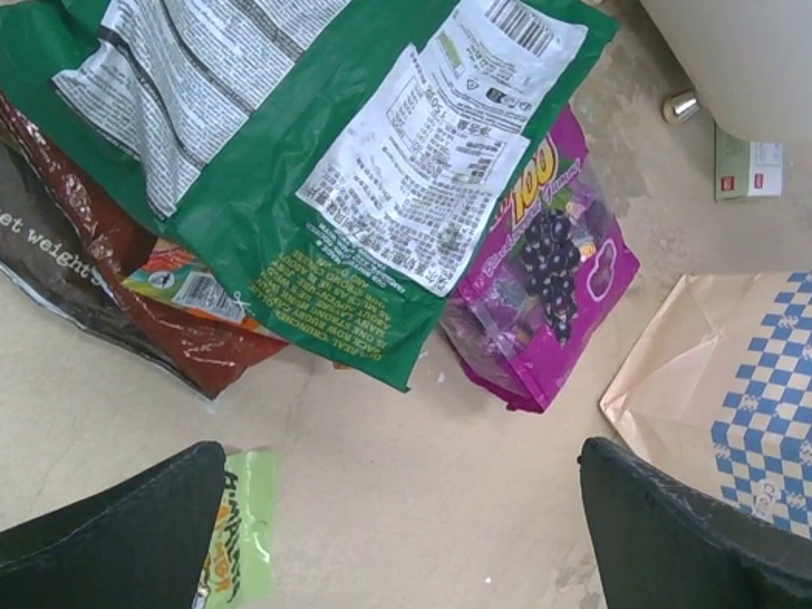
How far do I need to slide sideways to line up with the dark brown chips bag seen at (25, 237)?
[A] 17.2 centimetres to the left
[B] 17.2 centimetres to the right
[A] 17.2 centimetres to the left
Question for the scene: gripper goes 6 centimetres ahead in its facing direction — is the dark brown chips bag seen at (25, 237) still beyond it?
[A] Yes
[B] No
[A] Yes
